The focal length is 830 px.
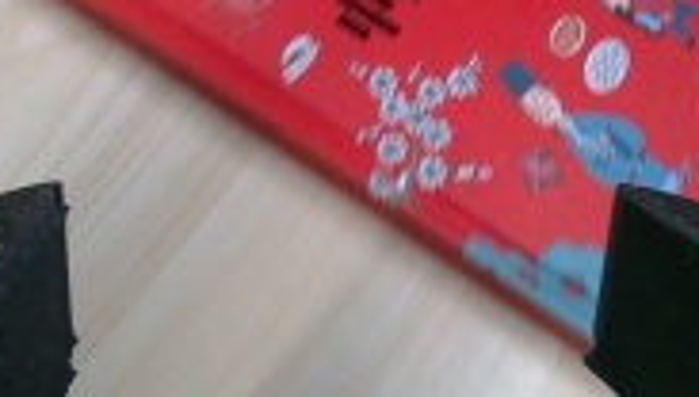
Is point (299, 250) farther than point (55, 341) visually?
Yes

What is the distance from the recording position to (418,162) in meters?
0.19

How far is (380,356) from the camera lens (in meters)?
0.18

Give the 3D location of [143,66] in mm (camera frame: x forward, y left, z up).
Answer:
(195, 50, 32)

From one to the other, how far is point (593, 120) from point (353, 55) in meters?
0.06

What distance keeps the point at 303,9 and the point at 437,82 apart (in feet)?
0.12

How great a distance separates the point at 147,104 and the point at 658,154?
0.12 metres

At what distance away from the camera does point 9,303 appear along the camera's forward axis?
0.256 ft

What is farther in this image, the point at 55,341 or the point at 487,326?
the point at 487,326

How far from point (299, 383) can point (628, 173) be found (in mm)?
90

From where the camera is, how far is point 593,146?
0.655ft

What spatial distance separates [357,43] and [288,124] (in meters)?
0.03

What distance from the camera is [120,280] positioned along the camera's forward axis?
172mm

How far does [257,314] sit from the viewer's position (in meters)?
0.18

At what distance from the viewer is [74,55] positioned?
7.56 inches

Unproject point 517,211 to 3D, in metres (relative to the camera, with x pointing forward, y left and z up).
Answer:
(0.188, -0.037, -0.003)

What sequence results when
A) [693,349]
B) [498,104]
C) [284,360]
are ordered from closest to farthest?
[693,349], [284,360], [498,104]

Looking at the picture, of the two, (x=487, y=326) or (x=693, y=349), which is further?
(x=487, y=326)

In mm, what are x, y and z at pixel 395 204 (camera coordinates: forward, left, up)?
(184, -10, -1)

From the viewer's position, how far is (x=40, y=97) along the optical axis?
18.5 cm

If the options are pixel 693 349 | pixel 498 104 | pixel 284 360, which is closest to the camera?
pixel 693 349

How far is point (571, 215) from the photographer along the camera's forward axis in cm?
19.1
